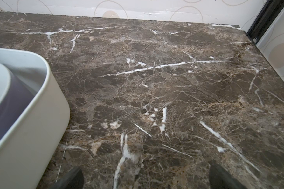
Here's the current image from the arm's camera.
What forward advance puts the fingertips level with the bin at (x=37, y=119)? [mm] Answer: 35 mm
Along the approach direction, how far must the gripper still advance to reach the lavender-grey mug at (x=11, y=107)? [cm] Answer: 2.8 cm
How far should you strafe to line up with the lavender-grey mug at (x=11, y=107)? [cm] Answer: Left by 10.5 cm
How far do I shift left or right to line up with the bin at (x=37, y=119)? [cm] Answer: Left by 9.6 cm
